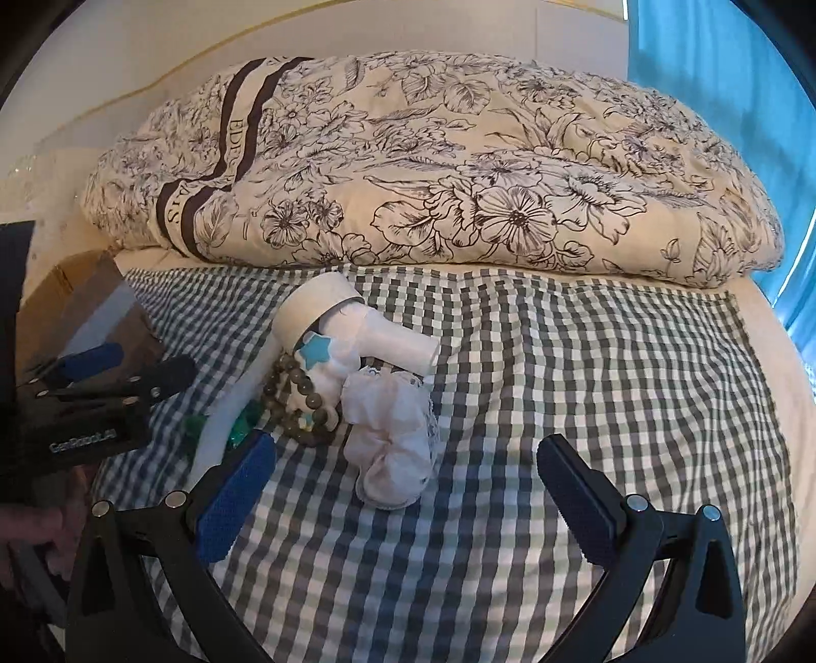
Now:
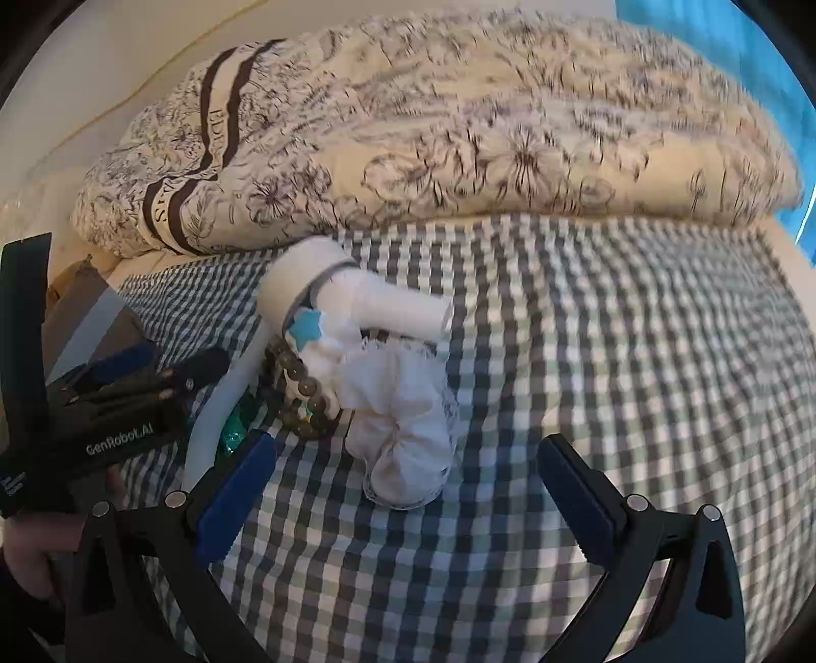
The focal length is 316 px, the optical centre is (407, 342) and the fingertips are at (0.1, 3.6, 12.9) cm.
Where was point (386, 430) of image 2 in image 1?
[380, 442]
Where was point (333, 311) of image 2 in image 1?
[341, 339]
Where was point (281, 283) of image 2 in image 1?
[300, 310]
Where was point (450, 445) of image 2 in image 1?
[430, 460]
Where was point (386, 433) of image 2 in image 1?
[380, 444]
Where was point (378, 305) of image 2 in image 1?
[379, 338]
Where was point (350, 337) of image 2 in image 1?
[352, 362]
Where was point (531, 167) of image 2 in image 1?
[522, 227]
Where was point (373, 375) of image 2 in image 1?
[374, 396]
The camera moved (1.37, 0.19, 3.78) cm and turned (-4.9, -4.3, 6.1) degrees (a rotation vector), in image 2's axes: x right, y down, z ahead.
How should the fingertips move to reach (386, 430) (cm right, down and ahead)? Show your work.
Same point in image 1: (380, 442)
Lens distortion: small
Without the rotation = (380, 442) rotated by (4.9, 4.3, -6.1) degrees = (413, 414)
Parallax in x = 413 - 386 = 27 px
Pixels from centre = 413 - 407 = 6 px
Depth = (focal length * move right - pixels from centre * move ahead) / parallax = (316 * 1.37 - 6 * 3.78) / 27 = (432.92 - 22.68) / 27 = 410.24 / 27 = 15.2 cm
Right of the camera = (x - centre x) * depth / focal length = (386 - 407) * 15.2 / 316 = -1.0 cm
Down from the camera = (y - centre y) * depth / focal length = (430 - 342) * 15.2 / 316 = 4.2 cm
From the fingertips = (right, down, depth) - fingertips = (-1.0, 4.2, 15.2) - (0.1, 3.6, 12.9) = (-1.1, 0.6, 2.3) cm
Is that point where the fingertips would close? no
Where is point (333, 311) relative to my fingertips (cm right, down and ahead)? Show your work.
Same point in image 1: (341, 339)
Lens distortion: small
Without the rotation = (341, 339) rotated by (4.9, 4.3, -6.1) degrees = (364, 318)
Parallax in x = 364 - 333 = 31 px
Pixels from centre = 364 - 407 = -43 px
Depth = (focal length * move right - pixels from centre * move ahead) / parallax = (316 * 1.37 - (-43) * 3.78) / 31 = (432.92 - (-162.54)) / 31 = 595.46 / 31 = 19.2 cm
Right of the camera = (x - centre x) * depth / focal length = (333 - 407) * 19.2 / 316 = -4.5 cm
Down from the camera = (y - centre y) * depth / focal length = (311 - 342) * 19.2 / 316 = -1.9 cm
From the fingertips = (right, down, depth) - fingertips = (-4.5, -1.9, 19.2) - (0.1, 3.6, 12.9) = (-4.6, -5.5, 6.3) cm
Is that point where the fingertips would close? no
